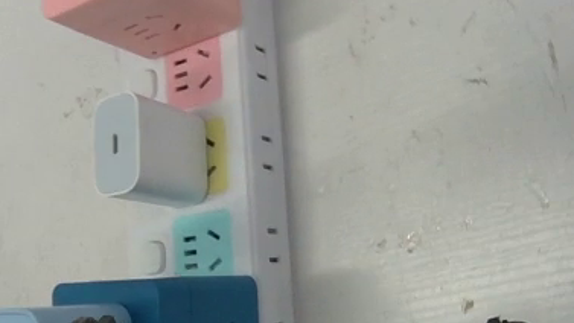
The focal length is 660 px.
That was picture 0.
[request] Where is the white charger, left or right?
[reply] left
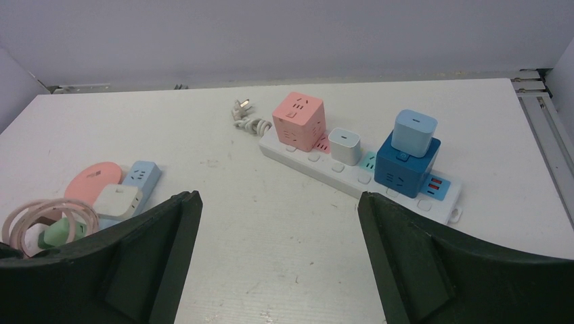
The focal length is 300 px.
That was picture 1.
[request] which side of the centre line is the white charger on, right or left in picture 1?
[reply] left
